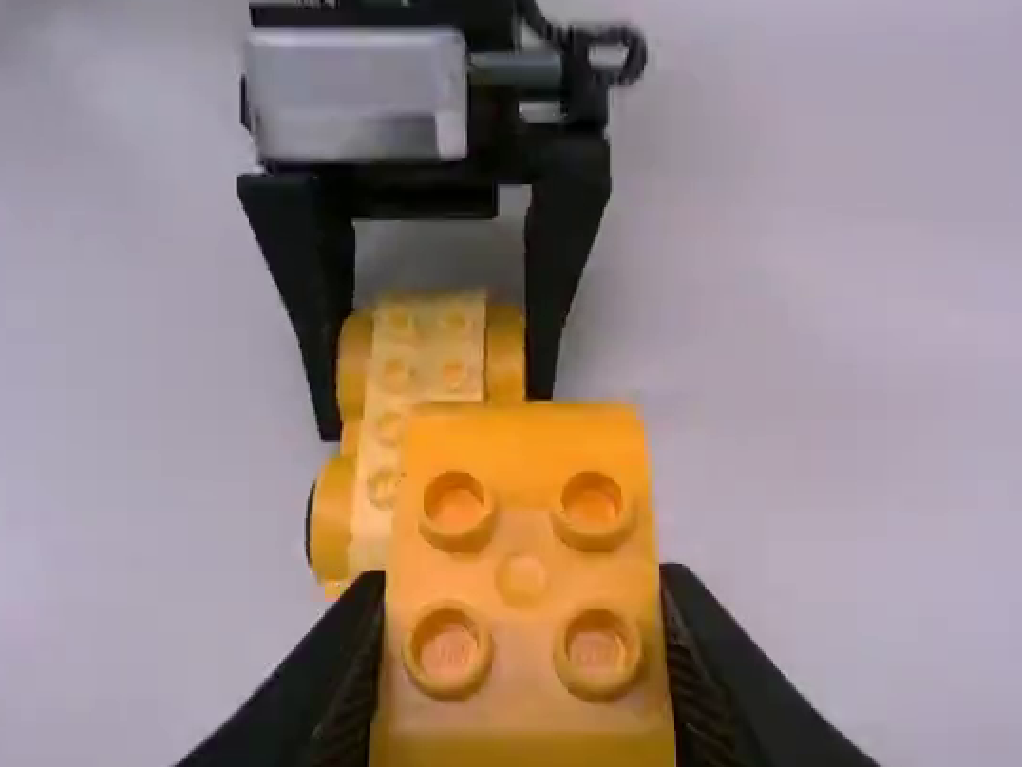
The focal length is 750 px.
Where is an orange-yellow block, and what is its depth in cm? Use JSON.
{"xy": [525, 652], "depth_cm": 8.1}
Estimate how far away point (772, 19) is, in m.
0.35
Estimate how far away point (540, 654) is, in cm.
8.1
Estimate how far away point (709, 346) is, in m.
0.25
